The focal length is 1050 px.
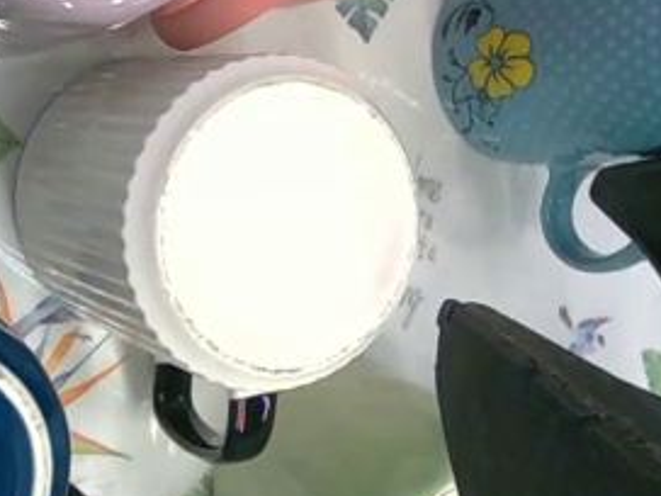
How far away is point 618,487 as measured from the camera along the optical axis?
0.317ft

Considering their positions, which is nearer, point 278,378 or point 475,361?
point 475,361

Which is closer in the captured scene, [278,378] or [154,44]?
[278,378]

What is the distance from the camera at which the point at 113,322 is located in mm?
277

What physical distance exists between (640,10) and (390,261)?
0.406 ft

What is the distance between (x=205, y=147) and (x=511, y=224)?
210mm

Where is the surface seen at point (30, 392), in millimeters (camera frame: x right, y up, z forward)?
(-71, -34, 243)

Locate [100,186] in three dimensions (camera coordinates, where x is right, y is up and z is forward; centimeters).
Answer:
(-5.7, 1.5, 25.5)

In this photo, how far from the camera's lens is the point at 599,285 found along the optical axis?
462 millimetres

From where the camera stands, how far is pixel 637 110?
1.125ft

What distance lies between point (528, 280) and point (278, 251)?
202 millimetres

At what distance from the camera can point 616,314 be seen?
0.47m

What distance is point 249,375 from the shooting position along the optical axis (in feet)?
0.86

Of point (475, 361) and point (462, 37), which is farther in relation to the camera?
point (462, 37)

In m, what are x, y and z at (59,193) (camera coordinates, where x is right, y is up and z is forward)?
(-0.074, 0.015, 0.279)

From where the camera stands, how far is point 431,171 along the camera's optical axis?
1.328 feet

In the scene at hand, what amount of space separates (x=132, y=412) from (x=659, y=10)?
0.21 metres

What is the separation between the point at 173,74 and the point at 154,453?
14.7 cm

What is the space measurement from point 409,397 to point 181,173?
0.14 m

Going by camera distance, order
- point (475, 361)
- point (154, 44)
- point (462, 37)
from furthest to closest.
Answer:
point (462, 37)
point (154, 44)
point (475, 361)

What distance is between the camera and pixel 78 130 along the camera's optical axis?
0.919ft

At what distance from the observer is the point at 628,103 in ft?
1.13

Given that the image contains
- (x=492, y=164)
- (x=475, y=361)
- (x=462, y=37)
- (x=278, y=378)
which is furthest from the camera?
(x=492, y=164)
